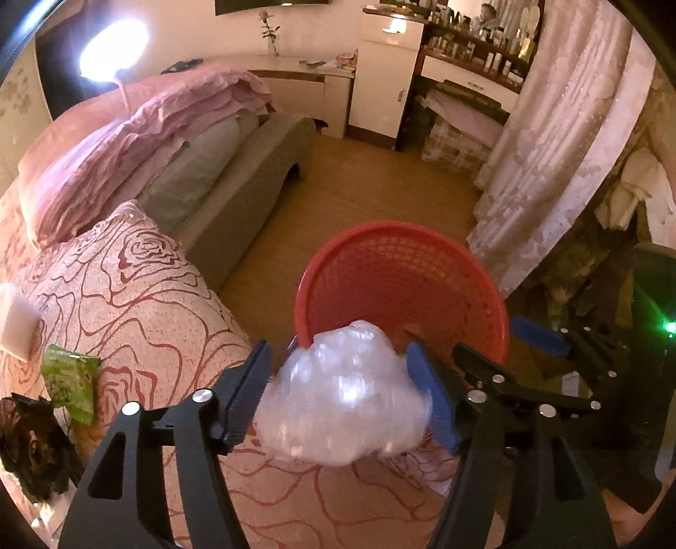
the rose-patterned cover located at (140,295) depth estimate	15.5 centimeters
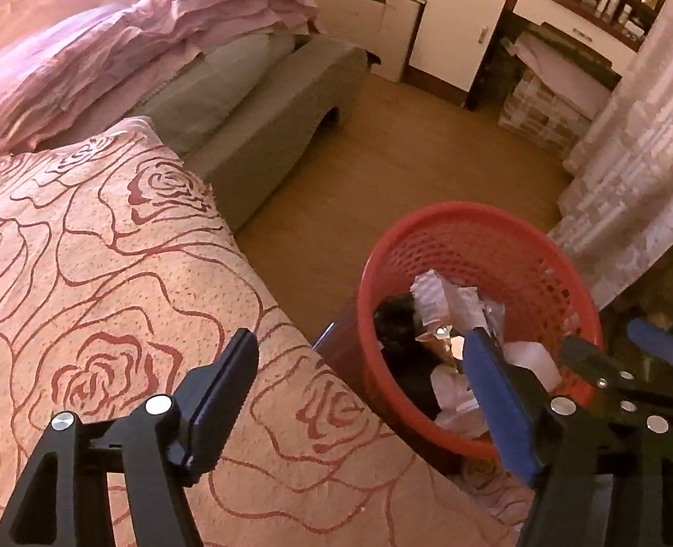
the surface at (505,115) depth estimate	124.0 centimeters
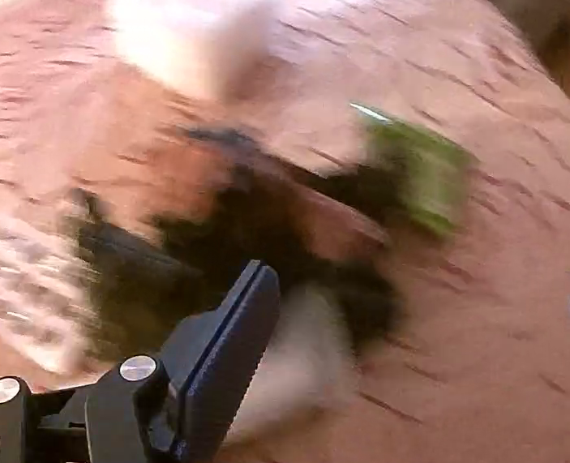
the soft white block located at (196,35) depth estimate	22.6 centimeters
